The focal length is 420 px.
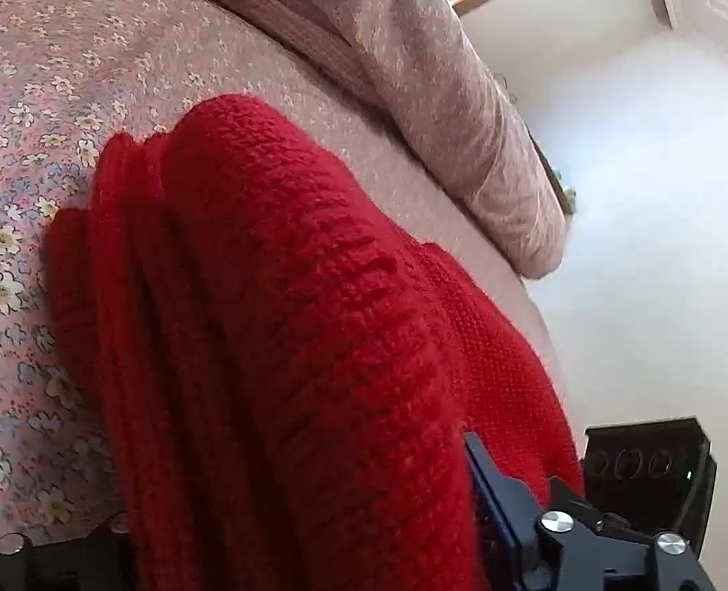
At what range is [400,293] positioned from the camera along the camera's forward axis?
7.4 cm

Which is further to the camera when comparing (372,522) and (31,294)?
(31,294)

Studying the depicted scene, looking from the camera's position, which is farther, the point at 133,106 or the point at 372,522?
the point at 133,106

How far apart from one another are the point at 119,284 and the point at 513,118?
74.9cm

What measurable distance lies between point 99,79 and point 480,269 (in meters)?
0.535

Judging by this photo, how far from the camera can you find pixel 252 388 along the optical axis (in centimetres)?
7.0

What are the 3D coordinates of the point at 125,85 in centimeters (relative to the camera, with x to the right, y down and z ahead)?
(-11.3, -10.5, 15.9)

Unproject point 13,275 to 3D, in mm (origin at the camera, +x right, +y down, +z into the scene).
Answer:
(-97, -8, 85)

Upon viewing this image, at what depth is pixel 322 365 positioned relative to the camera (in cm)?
6.6

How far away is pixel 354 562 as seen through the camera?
0.188 feet

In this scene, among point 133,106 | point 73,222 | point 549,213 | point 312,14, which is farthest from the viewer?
point 549,213

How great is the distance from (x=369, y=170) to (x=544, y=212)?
62.3 centimetres

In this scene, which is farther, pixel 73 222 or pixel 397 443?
pixel 73 222

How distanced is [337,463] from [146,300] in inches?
2.32

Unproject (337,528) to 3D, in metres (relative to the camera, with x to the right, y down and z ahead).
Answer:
(-0.004, 0.037, 0.059)

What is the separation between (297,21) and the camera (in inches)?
12.84

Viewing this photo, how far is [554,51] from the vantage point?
2.380 m

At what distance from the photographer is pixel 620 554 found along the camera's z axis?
0.214 feet

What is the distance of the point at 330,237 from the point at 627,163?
2.526 meters

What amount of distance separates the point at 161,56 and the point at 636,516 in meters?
0.401

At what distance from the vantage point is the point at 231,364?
77 mm

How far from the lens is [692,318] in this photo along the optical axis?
1.478 metres

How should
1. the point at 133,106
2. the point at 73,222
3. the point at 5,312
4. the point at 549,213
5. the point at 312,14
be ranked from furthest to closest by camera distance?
the point at 549,213 → the point at 312,14 → the point at 133,106 → the point at 73,222 → the point at 5,312
